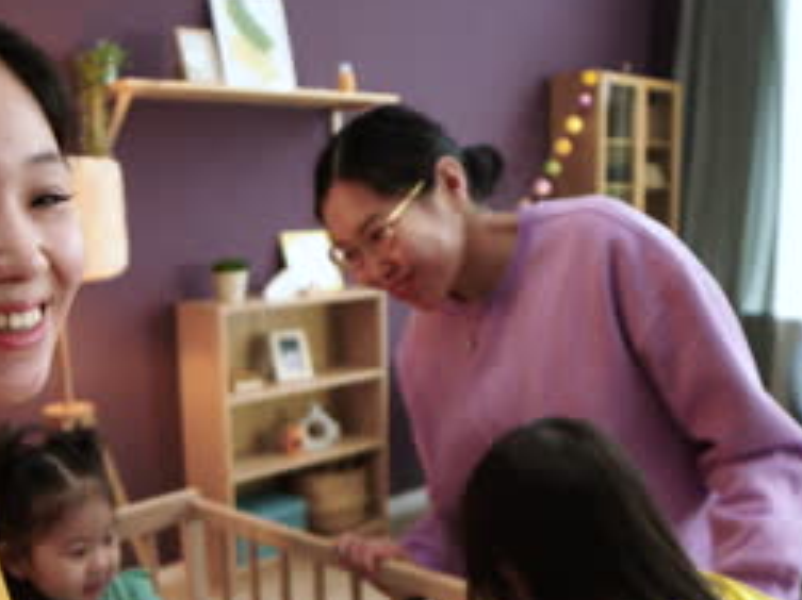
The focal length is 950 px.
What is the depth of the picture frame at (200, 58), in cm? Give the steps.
Edges: (192, 27), (201, 83)
Physical size ≈ 19.5 cm
Apparent size = √((201 − 192)² + (83 − 27)²) = 57 px
Distance = focal length × physical size ÷ apparent size = 950 × 19.5 ÷ 57 = 325.0 cm
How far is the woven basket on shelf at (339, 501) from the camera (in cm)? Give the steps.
Edges: (298, 488), (369, 488)
Physical size ≈ 28.2 cm
Apparent size = 369 − 298 = 71 px
Distance = focal length × physical size ÷ apparent size = 950 × 28.2 ÷ 71 = 377.3 cm
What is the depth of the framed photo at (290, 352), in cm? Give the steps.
Edges: (290, 328), (290, 382)
Physical size ≈ 20.5 cm
Apparent size = 382 − 328 = 54 px
Distance = focal length × physical size ÷ apparent size = 950 × 20.5 ÷ 54 = 360.6 cm
